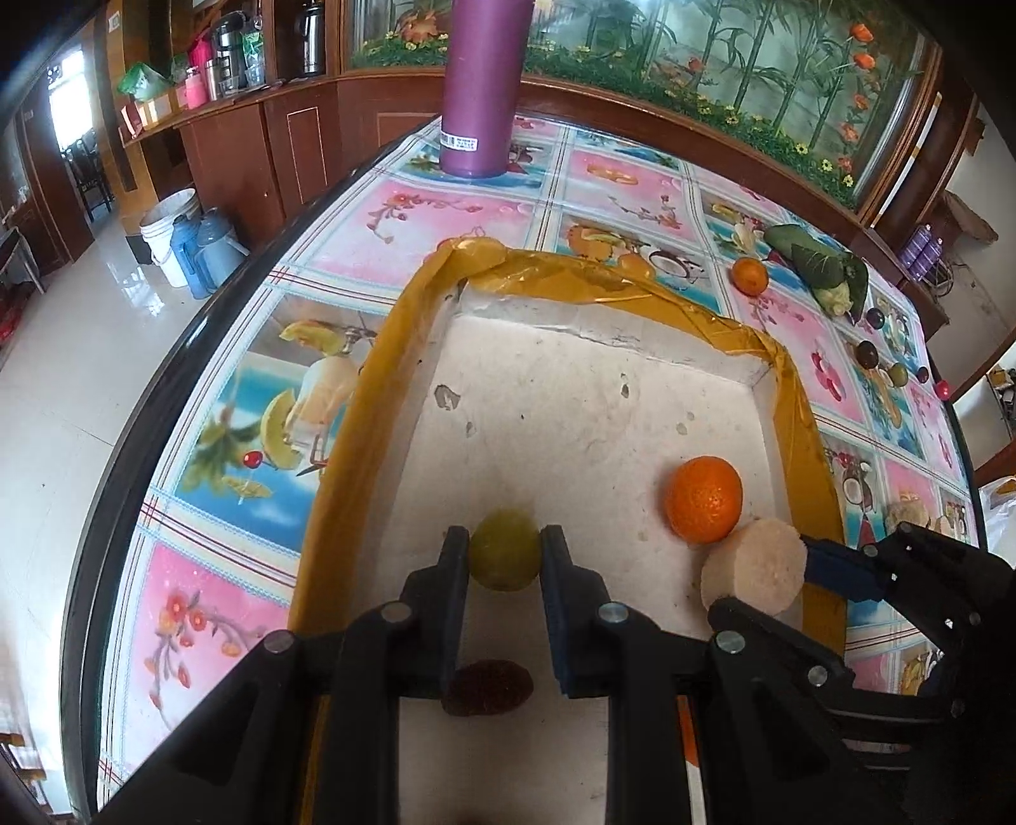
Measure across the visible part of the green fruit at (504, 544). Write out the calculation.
Physical size ≈ 2.5 cm
Endpoints: (504, 509), (504, 591)
Size in the image = 591 - 509 = 82 px
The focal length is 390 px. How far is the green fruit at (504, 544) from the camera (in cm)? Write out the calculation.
Distance = focal length · physical size / size in the image = 390 · 2.5 / 82 = 11.9 cm
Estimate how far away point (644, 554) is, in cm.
14.3
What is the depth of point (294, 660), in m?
0.058
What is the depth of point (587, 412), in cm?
17.0
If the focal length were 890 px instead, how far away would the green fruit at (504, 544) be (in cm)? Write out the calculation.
Distance = focal length · physical size / size in the image = 890 · 2.5 / 82 = 27.1 cm
